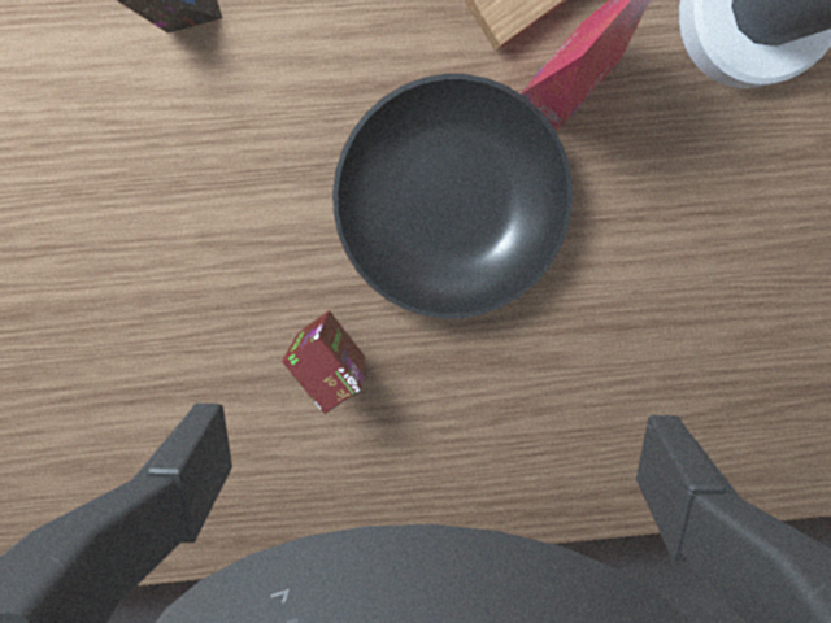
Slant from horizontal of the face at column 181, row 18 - 90 deg
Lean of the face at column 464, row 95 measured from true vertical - 40 deg
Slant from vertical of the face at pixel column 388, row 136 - 50 deg
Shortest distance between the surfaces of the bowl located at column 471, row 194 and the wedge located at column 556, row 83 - 0.5 centimetres
